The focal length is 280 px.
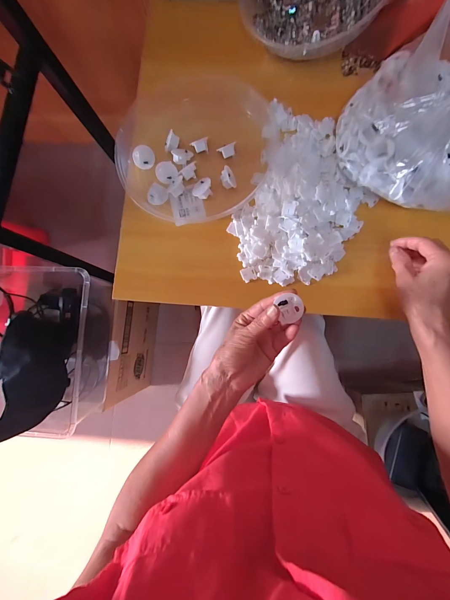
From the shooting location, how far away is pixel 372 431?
0.670 m

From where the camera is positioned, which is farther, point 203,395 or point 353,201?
point 353,201

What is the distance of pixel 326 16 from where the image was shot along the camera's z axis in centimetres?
41.8

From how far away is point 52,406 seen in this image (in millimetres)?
519

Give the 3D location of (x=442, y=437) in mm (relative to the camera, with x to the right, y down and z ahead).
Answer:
(242, 153, 310)

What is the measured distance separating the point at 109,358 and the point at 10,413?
0.706 feet

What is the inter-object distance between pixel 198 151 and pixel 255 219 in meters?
0.139

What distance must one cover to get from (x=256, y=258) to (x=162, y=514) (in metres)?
0.310

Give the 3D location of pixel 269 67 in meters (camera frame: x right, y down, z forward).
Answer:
(0.077, -0.401, 0.480)

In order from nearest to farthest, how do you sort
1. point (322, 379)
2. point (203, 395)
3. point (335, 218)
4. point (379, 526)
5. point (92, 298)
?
point (379, 526) → point (203, 395) → point (335, 218) → point (322, 379) → point (92, 298)

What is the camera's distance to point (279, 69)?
1.569ft

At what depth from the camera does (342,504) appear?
24.7 centimetres

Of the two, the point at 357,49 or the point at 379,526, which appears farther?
the point at 357,49

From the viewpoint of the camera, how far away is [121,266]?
42.6cm

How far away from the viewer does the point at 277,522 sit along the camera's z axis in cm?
22.4

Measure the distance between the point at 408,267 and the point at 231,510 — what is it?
319mm

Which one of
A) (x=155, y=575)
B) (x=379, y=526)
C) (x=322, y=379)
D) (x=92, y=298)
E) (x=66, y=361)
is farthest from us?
(x=92, y=298)

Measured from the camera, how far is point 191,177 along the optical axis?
1.372 ft

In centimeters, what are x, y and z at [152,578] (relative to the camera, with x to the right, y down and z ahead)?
(-4.7, 18.1, 18.1)

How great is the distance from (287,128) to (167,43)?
0.269m

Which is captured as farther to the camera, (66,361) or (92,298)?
(92,298)

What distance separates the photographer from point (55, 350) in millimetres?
509

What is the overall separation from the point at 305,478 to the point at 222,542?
0.116 meters
